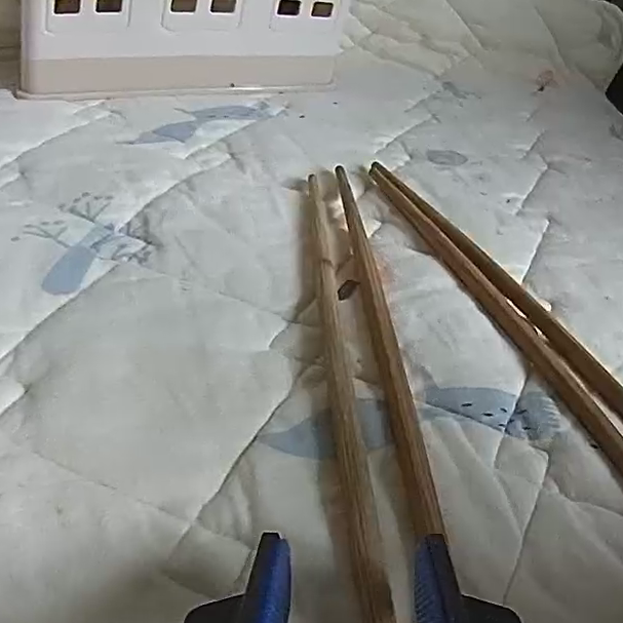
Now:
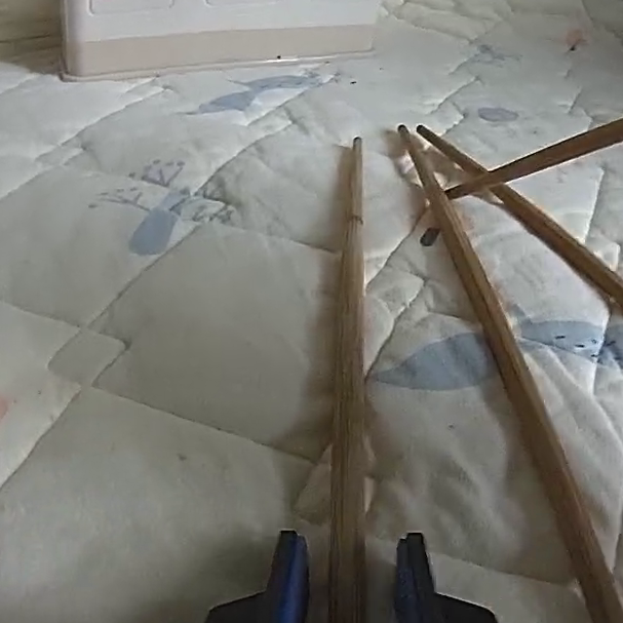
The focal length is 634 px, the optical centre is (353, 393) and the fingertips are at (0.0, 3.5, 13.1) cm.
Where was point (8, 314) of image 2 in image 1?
out of view
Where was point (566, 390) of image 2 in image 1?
[463, 463]
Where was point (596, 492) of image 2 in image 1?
[479, 574]
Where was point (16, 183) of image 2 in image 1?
out of view
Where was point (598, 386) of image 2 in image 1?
[501, 458]
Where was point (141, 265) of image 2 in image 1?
[52, 305]
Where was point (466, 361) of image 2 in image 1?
[361, 428]
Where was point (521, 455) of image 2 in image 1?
[403, 531]
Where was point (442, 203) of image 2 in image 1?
[365, 254]
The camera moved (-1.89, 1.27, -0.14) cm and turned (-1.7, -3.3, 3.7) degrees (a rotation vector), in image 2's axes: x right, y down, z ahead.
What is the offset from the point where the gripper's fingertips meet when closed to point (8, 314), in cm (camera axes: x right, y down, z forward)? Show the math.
Match in image 1: out of view, so can't triangulate
Depth ≈ 16.1 cm
Right of the camera ≈ -9.9 cm
Down from the camera ≈ -2.2 cm
Offset = (right, down, depth) - fingertips = (-9.9, -2.2, 16.1) - (0.0, 3.5, 13.1) = (-9.9, -5.7, 3.0) cm
Would closing now pinch that exact spot? no
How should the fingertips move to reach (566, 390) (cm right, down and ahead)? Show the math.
Match in image 1: (463, 463)
Lens distortion: too large to triangulate
Depth ≈ 17.3 cm
Right of the camera ≈ 6.0 cm
Down from the camera ≈ -0.1 cm
Offset = (right, down, depth) - fingertips = (6.0, -0.1, 17.3) - (0.0, 3.5, 13.1) = (6.0, -3.6, 4.2) cm
Would closing now pinch that exact spot? no
